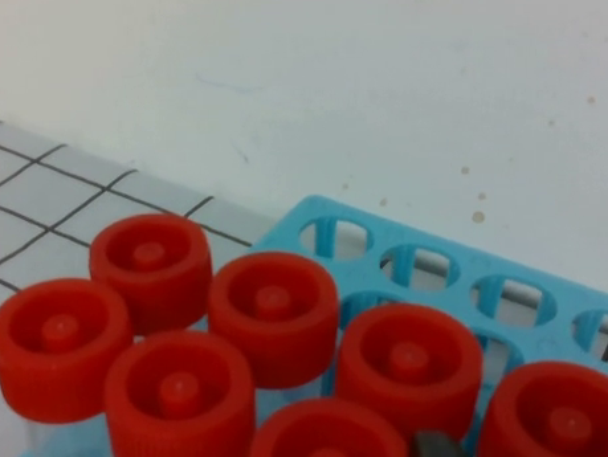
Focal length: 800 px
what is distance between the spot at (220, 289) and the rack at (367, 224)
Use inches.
Somewhere around 4.6 in.
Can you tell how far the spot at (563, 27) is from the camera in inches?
Maybe 10.3 in.
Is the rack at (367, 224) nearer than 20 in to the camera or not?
Yes
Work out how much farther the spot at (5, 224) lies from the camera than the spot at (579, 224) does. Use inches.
Around 2.6 in, I think.
